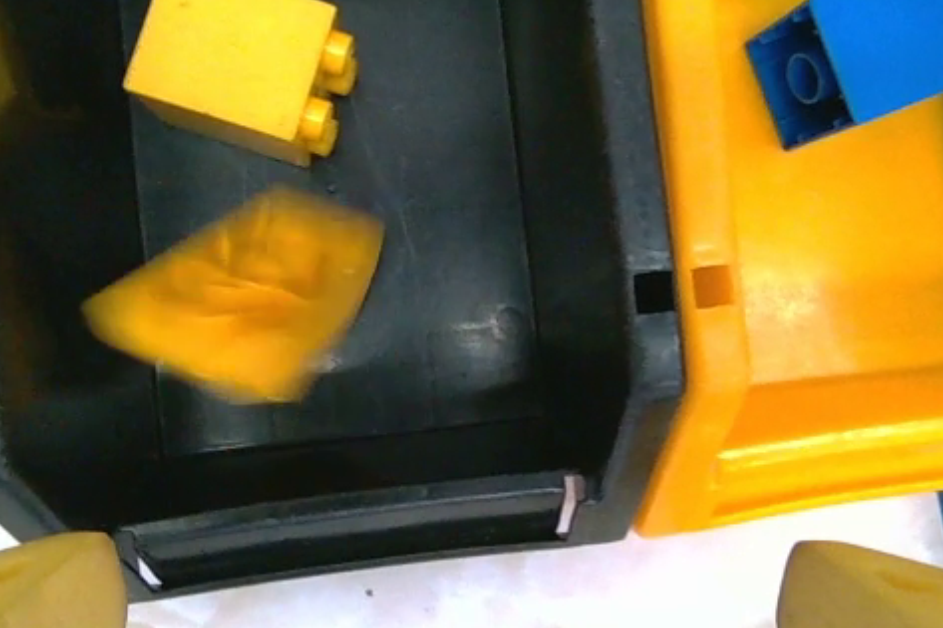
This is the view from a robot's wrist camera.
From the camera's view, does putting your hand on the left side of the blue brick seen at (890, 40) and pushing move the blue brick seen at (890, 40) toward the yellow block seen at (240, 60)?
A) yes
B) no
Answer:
B) no
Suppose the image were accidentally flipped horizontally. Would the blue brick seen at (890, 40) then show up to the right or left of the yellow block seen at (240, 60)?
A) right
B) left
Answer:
B) left
